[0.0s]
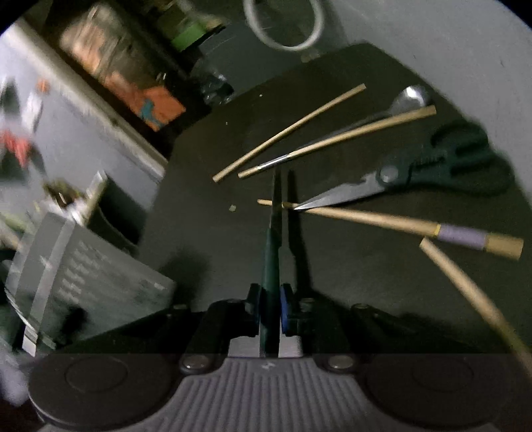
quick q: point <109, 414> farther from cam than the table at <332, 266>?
nope
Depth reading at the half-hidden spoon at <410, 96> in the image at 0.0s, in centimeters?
21.5
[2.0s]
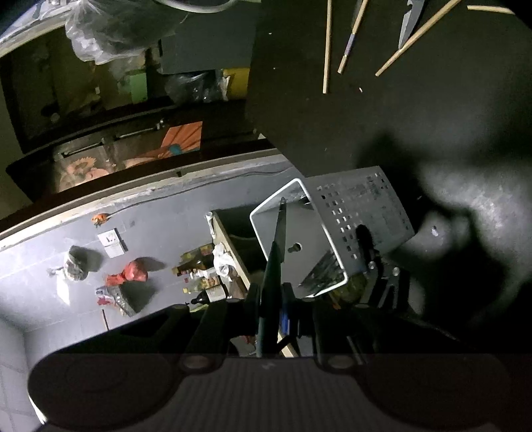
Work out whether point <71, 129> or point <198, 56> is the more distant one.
point <71, 129>
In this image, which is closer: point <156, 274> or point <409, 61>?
point <409, 61>
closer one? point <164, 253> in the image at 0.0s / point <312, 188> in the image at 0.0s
point <312, 188> in the image at 0.0s
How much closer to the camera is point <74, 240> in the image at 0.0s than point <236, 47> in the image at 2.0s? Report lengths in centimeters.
76.7
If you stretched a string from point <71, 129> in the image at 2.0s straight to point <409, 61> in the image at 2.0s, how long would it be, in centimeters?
211.1
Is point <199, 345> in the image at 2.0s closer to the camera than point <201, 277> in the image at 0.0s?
yep
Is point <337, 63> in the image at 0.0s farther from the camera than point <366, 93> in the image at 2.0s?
yep
